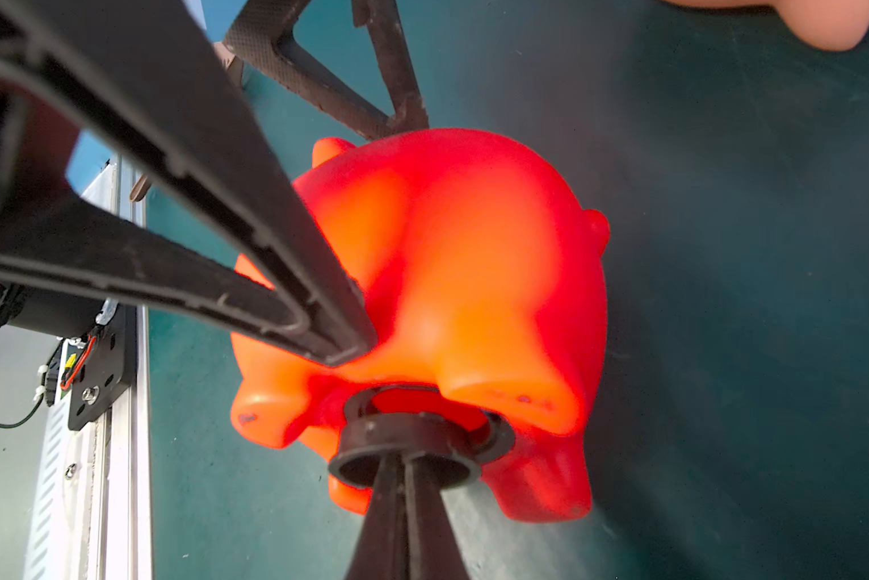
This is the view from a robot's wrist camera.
Q1. Operator here: in the gripper camera, should I jog up or down to aim at the dark plug at (411, 454)?
A1. Up.

Q2. Give me the depth of the dark plug at (411, 454).
A2. 0.089 m.

